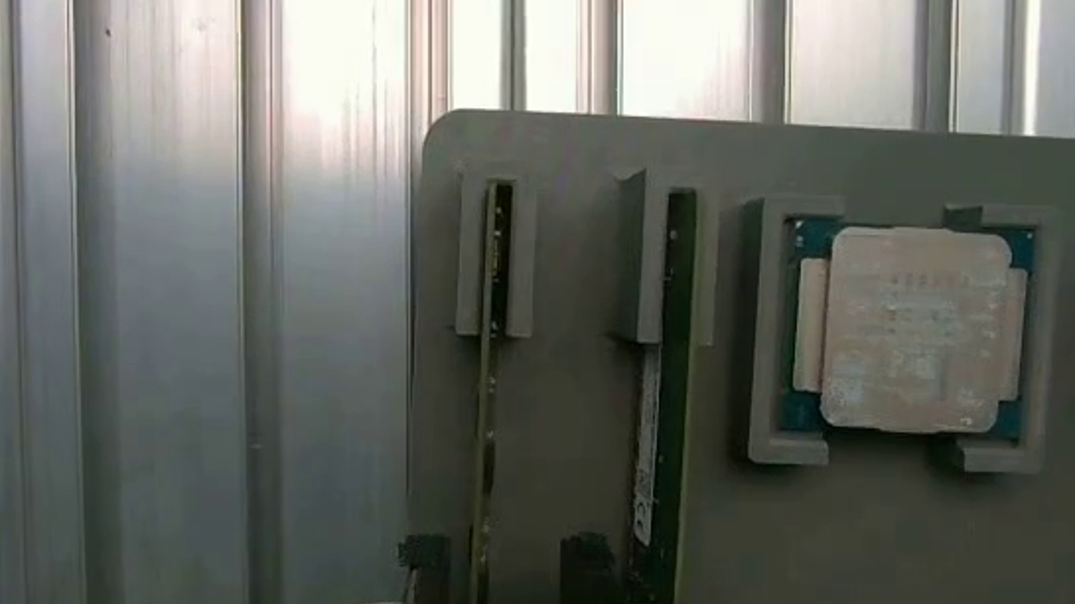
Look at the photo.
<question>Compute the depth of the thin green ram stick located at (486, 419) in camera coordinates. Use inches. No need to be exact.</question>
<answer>7 inches</answer>
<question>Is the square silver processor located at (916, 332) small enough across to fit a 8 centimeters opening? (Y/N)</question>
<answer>Y</answer>
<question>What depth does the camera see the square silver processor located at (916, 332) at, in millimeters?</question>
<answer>163 millimeters</answer>
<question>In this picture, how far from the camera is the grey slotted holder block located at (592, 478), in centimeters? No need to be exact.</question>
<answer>18 centimeters</answer>
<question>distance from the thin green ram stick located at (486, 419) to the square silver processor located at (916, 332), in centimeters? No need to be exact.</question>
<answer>9 centimeters</answer>
